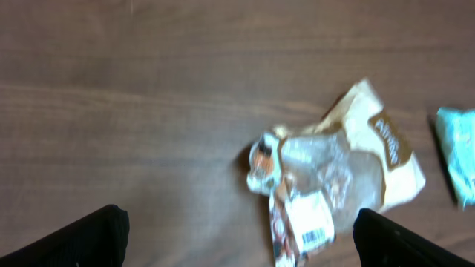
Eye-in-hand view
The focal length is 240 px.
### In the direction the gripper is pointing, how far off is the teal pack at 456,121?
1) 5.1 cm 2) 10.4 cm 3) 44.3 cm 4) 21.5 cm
4)

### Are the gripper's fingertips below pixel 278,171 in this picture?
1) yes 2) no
1)

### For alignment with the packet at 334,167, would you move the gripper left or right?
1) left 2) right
2)

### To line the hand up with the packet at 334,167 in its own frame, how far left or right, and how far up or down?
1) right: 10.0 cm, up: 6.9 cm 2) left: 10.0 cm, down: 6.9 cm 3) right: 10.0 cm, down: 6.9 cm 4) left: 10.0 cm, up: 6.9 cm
3)

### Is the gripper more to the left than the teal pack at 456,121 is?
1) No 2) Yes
2)

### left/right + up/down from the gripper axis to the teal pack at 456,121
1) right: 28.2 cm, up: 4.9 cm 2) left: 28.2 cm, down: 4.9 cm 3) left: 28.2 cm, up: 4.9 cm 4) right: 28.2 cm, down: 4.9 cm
4)

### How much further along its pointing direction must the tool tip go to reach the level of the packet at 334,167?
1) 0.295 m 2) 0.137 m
2)

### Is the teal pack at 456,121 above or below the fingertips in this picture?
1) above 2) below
1)

